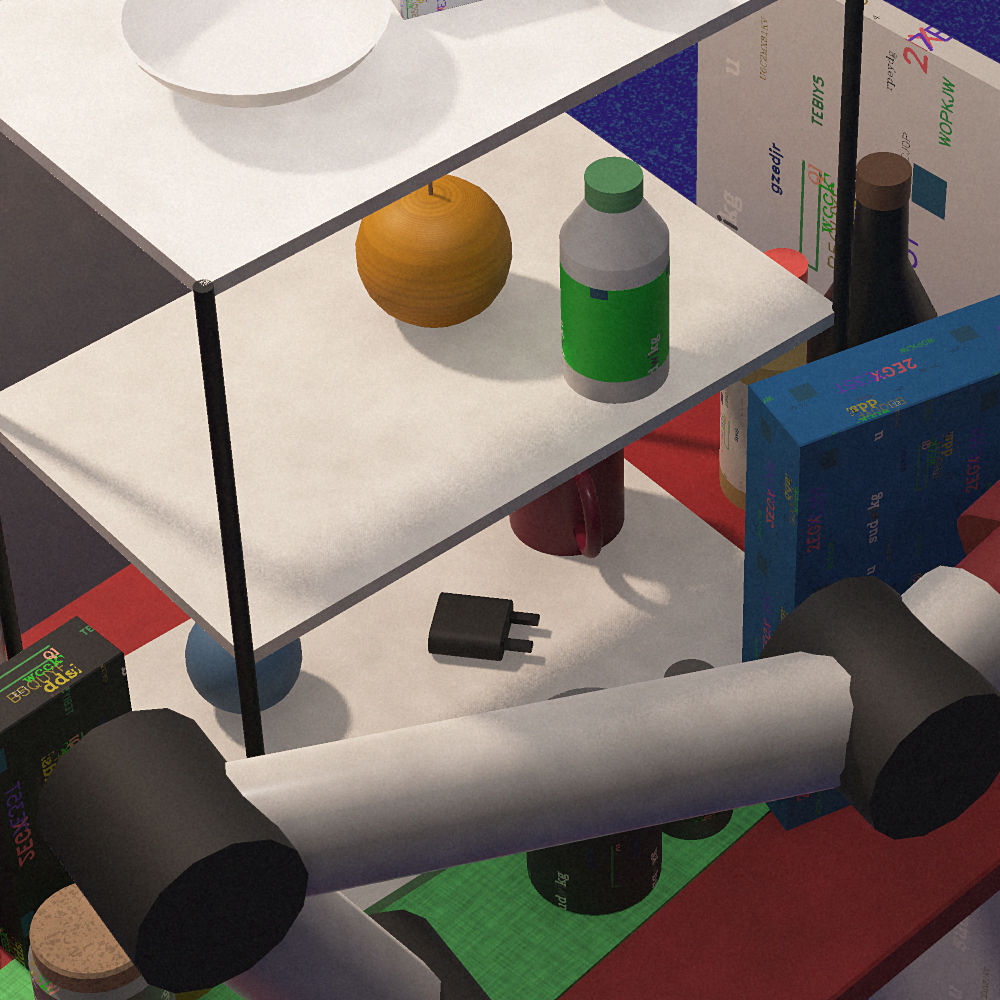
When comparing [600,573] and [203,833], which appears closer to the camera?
[203,833]

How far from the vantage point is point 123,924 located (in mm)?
1571

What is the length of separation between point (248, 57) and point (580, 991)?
54.1cm

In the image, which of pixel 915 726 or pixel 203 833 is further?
pixel 915 726

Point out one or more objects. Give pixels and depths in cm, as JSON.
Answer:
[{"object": "bottle", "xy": [615, 288], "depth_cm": 185.8}, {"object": "jar", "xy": [81, 955], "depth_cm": 181.0}]

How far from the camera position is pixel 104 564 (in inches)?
99.39

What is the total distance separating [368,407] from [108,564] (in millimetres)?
651

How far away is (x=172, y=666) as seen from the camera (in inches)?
83.16

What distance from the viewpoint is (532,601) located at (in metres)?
2.142

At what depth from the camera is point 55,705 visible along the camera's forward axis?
6.102ft

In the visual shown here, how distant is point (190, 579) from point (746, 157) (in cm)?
69.8

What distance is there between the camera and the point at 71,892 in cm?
184.0

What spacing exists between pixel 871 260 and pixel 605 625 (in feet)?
0.929

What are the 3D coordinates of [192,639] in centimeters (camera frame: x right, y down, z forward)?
(-17.4, 7.9, 205.4)

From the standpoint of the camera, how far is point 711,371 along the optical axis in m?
1.929

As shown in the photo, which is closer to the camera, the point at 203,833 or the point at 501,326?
the point at 203,833

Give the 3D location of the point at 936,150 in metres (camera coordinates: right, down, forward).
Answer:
(0.269, -0.215, 2.240)

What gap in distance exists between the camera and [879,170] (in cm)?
196.4
